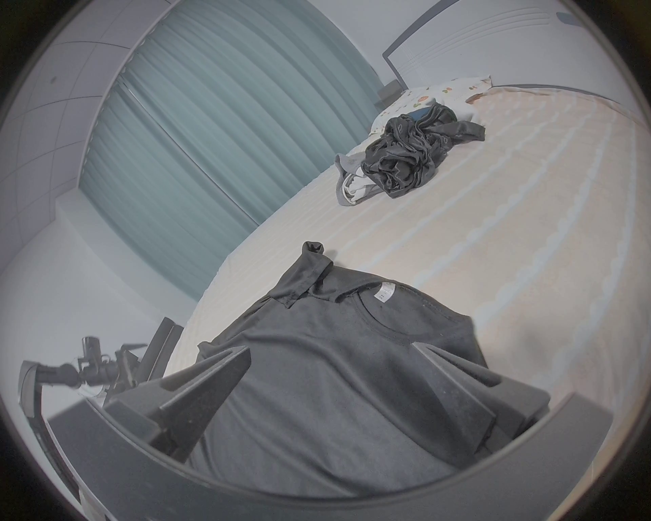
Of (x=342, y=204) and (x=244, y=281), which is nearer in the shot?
(x=342, y=204)

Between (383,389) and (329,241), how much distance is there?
1.003ft

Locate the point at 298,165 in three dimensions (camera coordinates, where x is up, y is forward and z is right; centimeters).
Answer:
(83.0, 140.3, -22.7)

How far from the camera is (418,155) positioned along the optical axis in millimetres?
281

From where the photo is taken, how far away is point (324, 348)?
20.3 cm

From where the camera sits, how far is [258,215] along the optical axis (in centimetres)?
162.4

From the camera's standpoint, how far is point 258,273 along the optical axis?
22.21 inches

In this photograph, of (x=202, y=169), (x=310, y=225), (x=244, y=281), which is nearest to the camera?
(x=310, y=225)

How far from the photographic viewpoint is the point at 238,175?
139.0cm

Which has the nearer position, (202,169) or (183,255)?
(202,169)

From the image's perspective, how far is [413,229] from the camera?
9.68 inches

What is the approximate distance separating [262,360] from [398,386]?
22.3cm

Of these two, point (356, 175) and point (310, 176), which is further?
point (310, 176)

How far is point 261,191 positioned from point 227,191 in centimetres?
33.7

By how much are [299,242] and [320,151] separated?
4.009 feet

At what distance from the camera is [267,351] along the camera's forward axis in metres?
0.268

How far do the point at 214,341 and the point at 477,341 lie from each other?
1.864ft

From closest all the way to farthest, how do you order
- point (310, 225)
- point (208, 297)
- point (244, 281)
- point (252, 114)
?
point (310, 225) < point (244, 281) < point (208, 297) < point (252, 114)

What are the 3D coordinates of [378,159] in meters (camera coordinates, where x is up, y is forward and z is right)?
(0.203, 0.317, 0.108)

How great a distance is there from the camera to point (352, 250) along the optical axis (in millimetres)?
313

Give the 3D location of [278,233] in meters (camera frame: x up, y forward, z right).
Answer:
(0.121, 0.751, -0.204)

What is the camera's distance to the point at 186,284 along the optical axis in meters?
2.039

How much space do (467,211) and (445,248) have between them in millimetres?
70
